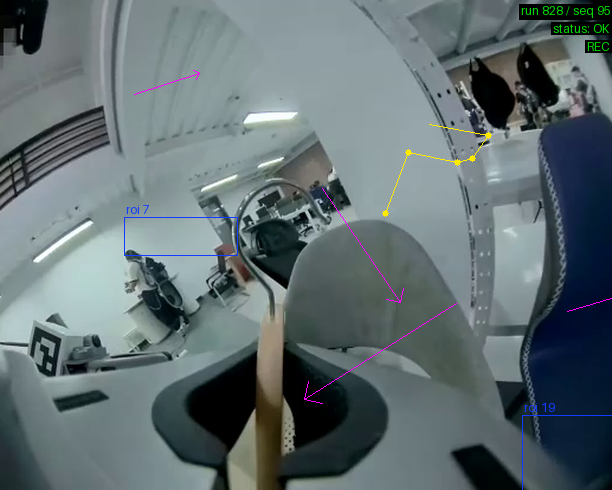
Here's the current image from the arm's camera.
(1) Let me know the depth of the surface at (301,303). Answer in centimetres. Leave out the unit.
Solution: 39.4
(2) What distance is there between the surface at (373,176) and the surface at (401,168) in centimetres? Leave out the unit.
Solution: 5.5
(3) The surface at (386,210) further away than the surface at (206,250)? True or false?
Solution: False
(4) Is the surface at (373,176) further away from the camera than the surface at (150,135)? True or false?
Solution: False
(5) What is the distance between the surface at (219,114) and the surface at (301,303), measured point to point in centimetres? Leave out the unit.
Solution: 320.8
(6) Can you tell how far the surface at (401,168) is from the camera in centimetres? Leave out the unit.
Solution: 30.0
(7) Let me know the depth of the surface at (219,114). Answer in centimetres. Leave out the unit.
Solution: 229.7
